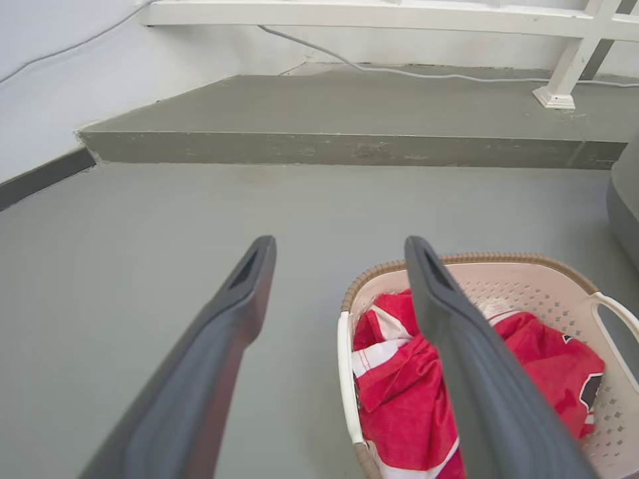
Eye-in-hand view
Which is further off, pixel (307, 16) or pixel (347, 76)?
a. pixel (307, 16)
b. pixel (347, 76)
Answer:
b. pixel (347, 76)
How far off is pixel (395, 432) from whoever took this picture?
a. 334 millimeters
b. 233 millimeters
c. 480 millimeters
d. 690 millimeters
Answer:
a. 334 millimeters
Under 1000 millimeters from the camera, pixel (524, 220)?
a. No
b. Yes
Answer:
b. Yes
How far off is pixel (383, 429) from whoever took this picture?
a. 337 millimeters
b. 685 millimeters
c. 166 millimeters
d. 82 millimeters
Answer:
a. 337 millimeters
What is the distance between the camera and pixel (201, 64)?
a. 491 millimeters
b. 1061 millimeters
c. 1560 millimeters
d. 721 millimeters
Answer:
d. 721 millimeters
